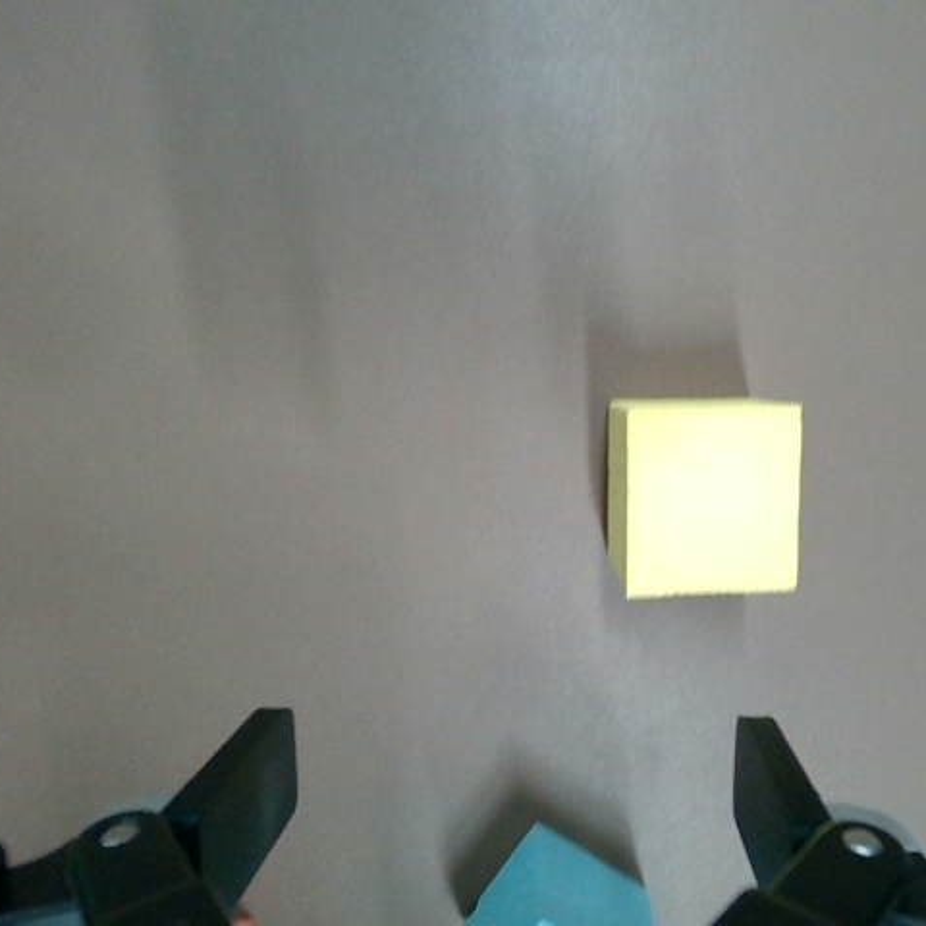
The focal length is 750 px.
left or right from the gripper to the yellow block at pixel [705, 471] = right
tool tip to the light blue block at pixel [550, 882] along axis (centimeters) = 12.5
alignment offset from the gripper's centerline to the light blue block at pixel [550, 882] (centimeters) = right: 0.5, down: 11.5
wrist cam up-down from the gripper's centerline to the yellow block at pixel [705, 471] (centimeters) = up: 5.4
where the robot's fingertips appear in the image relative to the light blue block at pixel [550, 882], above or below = above
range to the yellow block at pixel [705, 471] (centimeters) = 25.3
